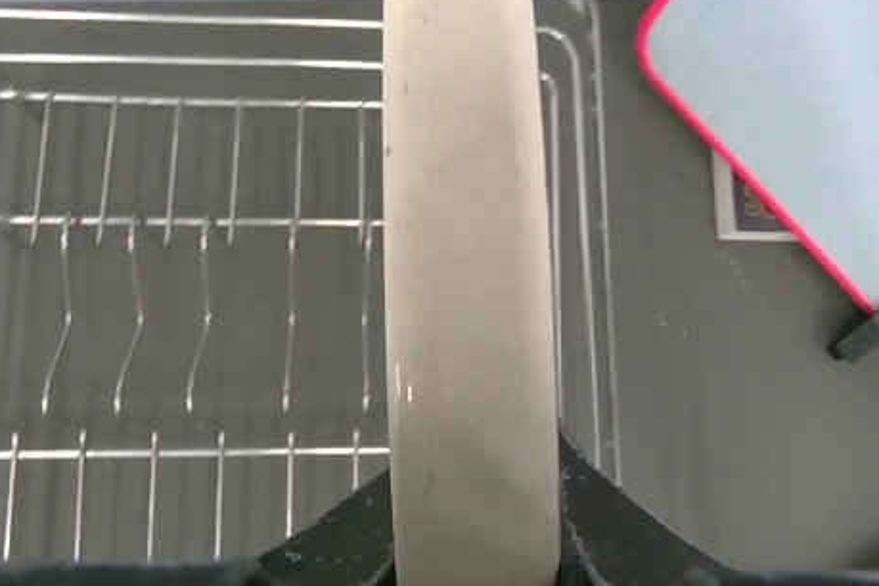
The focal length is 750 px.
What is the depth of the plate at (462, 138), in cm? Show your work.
Physical size ≈ 1.6 cm
Edges: (385, 311), (551, 304)
Apparent size = sqrt((551 - 385)^2 + (311 - 304)^2) = 166 px
Depth = focal length * physical size / apparent size = 750 * 1.6 / 166 = 7.2 cm
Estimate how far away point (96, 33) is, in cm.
38.7
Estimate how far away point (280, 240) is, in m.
0.378
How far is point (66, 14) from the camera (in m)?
0.384
